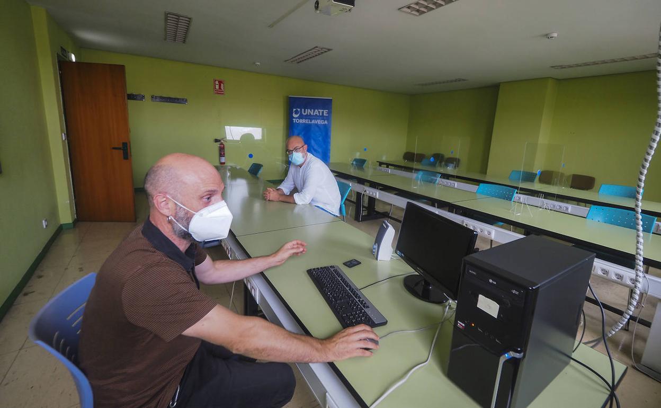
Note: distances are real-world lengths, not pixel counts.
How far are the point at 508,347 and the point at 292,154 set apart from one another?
2491 millimetres

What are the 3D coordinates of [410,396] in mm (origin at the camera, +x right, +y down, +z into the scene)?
(214, 516, 827)

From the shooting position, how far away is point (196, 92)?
20.6 ft

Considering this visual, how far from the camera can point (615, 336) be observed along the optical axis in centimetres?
224

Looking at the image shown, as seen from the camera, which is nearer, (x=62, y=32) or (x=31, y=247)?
(x=31, y=247)

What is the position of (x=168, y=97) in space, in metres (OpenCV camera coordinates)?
(-3.16, -2.07, 6.02)

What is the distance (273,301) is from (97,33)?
5214 millimetres

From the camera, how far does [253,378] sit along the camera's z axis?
47.3 inches

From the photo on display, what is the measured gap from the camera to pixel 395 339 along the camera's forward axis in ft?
3.43

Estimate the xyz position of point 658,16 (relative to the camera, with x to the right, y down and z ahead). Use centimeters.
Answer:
(307, -176, 289)

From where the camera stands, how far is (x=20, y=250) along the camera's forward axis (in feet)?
8.56

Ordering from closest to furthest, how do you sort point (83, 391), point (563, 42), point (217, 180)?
point (83, 391), point (217, 180), point (563, 42)

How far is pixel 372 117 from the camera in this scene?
8867mm

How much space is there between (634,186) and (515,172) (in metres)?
1.74

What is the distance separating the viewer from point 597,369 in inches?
37.7

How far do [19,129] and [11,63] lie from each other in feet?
1.86

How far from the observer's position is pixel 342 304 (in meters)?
1.20

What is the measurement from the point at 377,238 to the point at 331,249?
28 centimetres

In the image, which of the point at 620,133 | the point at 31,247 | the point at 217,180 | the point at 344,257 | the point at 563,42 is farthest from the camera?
the point at 620,133

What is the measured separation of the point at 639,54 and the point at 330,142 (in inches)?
225

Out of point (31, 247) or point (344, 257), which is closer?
point (344, 257)

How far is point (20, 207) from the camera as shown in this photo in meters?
2.71

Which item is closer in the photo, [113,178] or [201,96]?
[113,178]
